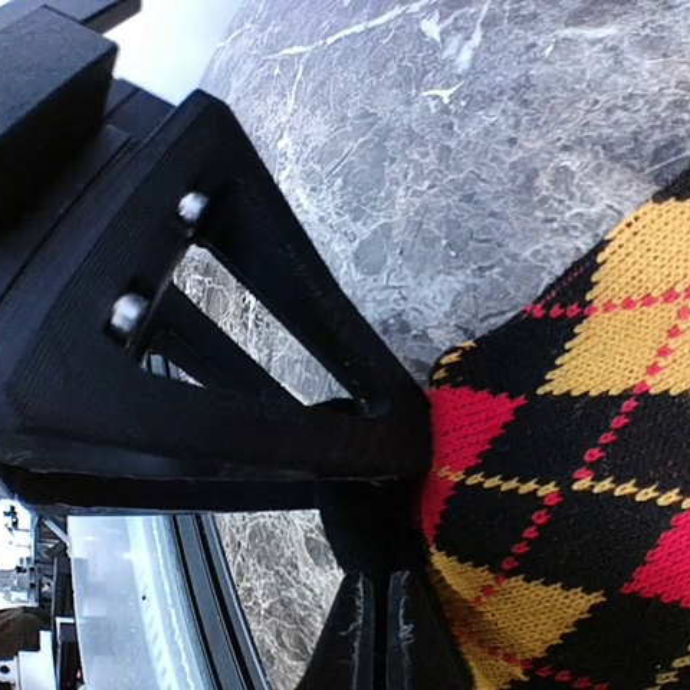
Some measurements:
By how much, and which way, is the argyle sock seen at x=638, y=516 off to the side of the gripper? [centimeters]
Looks like 3.7 cm right.

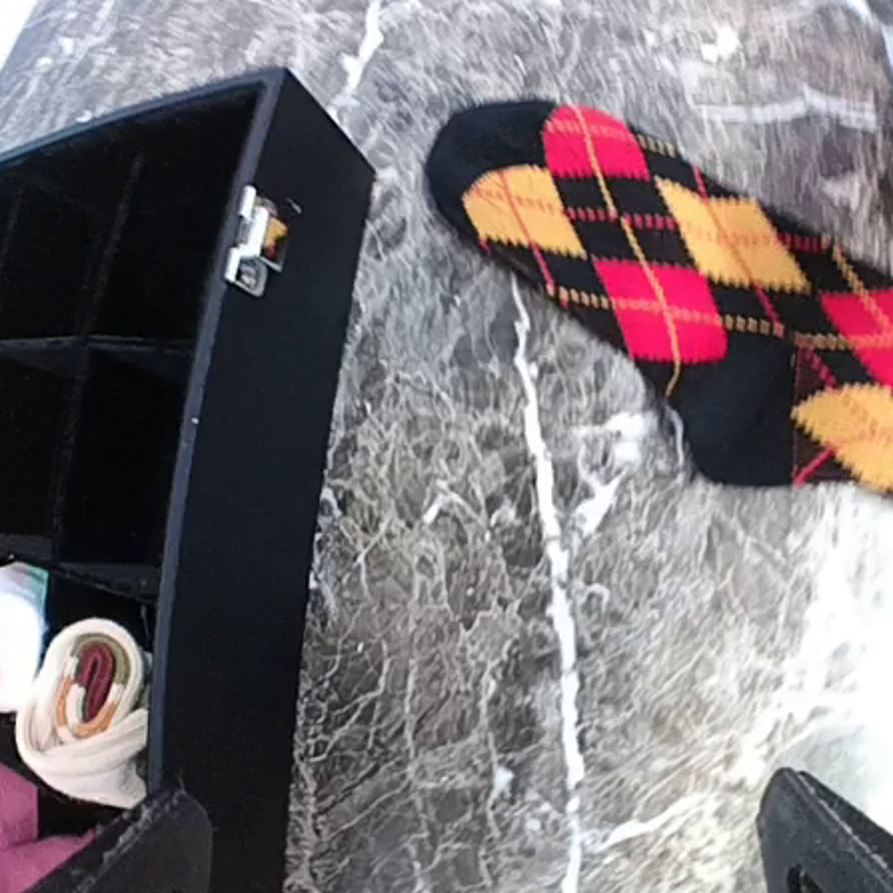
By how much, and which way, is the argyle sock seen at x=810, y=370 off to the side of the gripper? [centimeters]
Looks like 10.5 cm right.

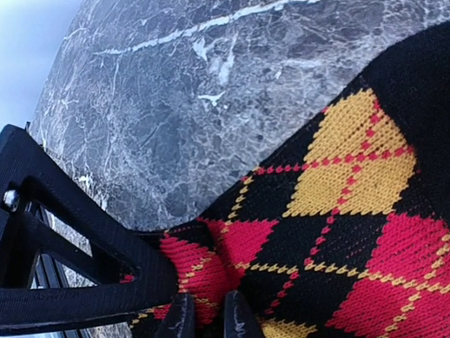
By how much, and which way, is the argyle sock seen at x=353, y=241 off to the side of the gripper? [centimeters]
Looks like 3.9 cm right.

